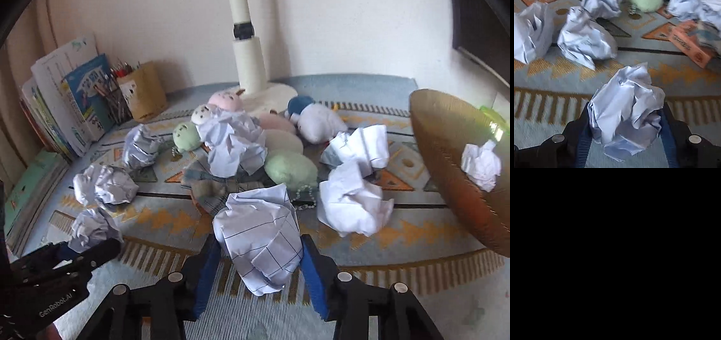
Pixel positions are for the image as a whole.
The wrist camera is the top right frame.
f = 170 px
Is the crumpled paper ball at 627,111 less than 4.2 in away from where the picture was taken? Yep
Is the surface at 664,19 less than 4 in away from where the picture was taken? Nope
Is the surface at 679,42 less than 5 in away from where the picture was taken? Nope
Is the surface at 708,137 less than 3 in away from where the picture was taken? Nope
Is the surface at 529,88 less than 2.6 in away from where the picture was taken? Nope
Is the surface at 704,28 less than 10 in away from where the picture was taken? Yep
